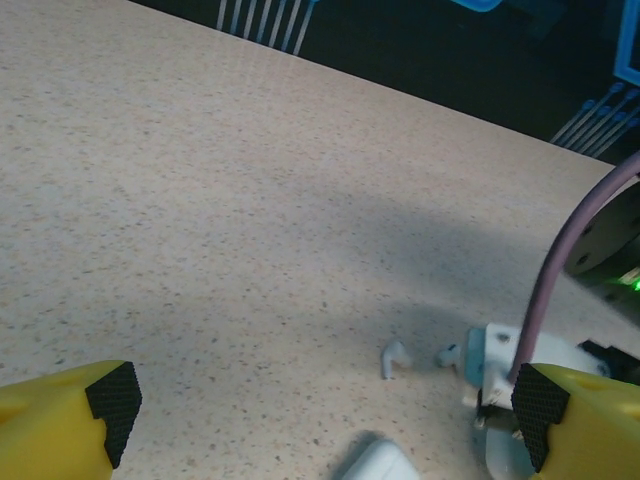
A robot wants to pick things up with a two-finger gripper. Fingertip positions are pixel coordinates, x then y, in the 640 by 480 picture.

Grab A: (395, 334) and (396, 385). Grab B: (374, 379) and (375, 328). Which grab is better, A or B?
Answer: A

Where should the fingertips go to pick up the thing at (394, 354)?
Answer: [[386, 333], [403, 380]]

